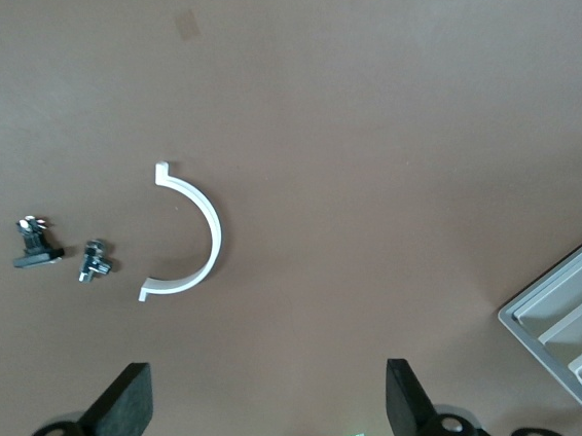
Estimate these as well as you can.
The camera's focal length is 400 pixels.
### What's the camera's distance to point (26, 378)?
Around 23.9 in.

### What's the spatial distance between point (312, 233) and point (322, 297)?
Just about 3.8 in.

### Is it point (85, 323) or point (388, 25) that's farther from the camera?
Point (85, 323) is more distant.

